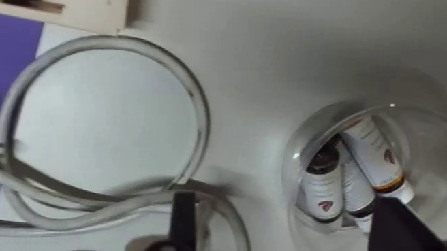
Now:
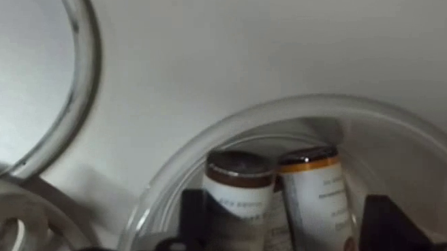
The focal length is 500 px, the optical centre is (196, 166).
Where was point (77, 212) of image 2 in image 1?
[216, 191]
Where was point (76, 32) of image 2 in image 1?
[192, 96]
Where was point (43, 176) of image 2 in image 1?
[193, 177]
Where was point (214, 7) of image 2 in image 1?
[266, 56]
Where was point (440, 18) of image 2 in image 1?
[406, 22]
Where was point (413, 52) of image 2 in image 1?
[393, 48]
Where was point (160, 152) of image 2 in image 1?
[254, 147]
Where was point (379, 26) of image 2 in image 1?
[369, 38]
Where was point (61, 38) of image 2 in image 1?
[182, 100]
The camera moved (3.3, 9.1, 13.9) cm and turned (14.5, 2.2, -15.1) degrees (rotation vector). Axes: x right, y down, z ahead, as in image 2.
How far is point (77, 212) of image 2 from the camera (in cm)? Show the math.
Match in image 1: (216, 191)
Lens distortion: small
With the camera's turn undone = (216, 191) rotated by (-14.5, -2.2, 15.1) degrees = (173, 323)
Shift in y = 323 − 212 = 111 px
Pixels from centre = 323 − 166 = 157 px
Depth = (focal length × move down − pixels from centre × move ahead) ÷ shift = (500 × 9.1 − 157 × 13.9) ÷ 111 = (4550 − 2182.3) ÷ 111 = 2367.7 ÷ 111 = 21.3 cm
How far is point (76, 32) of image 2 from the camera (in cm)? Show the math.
Match in image 1: (192, 96)
Lens distortion: small
With the camera's turn undone = (192, 96) rotated by (-14.5, -2.2, 15.1) degrees = (175, 221)
Shift in y = 221 − 32 = 189 px
Pixels from centre = 221 − 166 = 55 px
Depth = (focal length × move down − pixels from centre × move ahead) ÷ shift = (500 × 9.1 − 55 × 13.9) ÷ 189 = (4550 − 764.5) ÷ 189 = 3785.5 ÷ 189 = 20.0 cm
